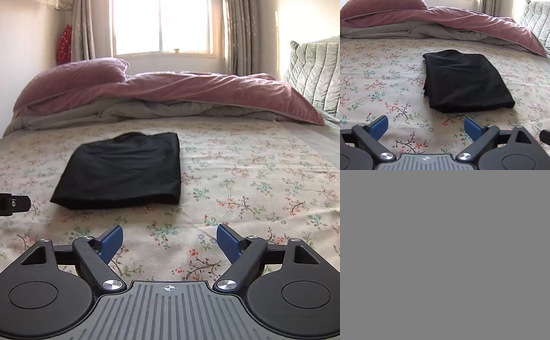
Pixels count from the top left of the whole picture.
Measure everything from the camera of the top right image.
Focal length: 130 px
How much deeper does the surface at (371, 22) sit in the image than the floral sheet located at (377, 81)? 34.5 centimetres
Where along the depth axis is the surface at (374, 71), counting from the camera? 36.5 centimetres
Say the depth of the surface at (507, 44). 83.8 centimetres
